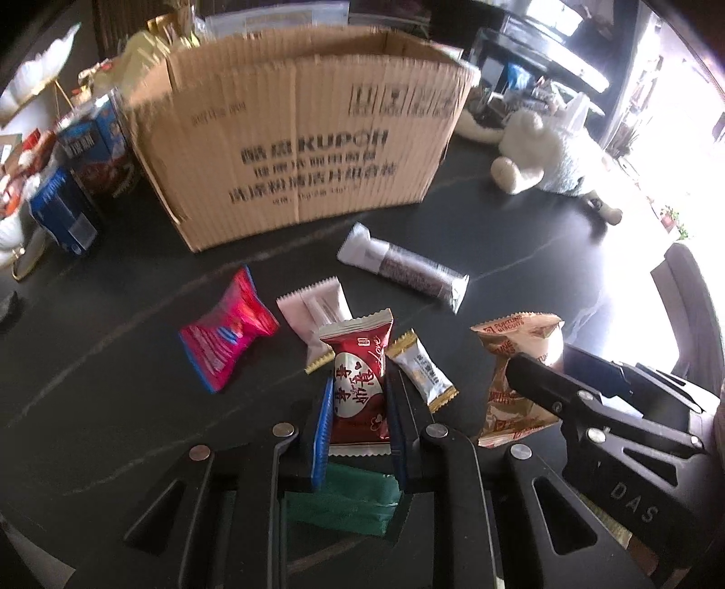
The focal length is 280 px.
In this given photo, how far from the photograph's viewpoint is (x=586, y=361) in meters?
0.12

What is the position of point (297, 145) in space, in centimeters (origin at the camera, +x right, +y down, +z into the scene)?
(-4.1, -10.8, 16.0)

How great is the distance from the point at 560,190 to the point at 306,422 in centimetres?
46.2

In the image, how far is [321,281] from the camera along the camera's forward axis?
22.2cm

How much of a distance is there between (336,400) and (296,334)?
99 millimetres

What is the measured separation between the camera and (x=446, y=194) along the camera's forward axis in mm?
285

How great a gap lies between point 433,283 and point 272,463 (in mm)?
185

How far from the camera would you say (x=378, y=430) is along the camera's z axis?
0.11 m

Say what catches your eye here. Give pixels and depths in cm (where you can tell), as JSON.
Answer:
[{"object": "pale pink sachet", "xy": [316, 313], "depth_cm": 19.3}, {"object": "white plush toy", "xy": [548, 156], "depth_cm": 27.6}, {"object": "green foil packet", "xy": [342, 501], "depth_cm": 14.9}, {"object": "black marble-look table", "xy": [113, 362]}]

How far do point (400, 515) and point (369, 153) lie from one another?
0.27m

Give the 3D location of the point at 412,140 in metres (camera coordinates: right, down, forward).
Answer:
(0.041, -0.130, 0.185)

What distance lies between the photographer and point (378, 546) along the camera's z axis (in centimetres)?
14.5

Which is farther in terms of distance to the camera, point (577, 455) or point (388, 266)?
point (388, 266)

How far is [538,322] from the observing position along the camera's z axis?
137 mm

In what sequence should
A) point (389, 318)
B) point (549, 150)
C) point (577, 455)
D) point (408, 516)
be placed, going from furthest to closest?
point (549, 150) > point (408, 516) > point (389, 318) > point (577, 455)

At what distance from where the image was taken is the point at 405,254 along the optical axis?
222mm

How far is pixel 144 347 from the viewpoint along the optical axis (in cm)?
17.9

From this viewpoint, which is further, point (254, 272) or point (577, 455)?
point (254, 272)
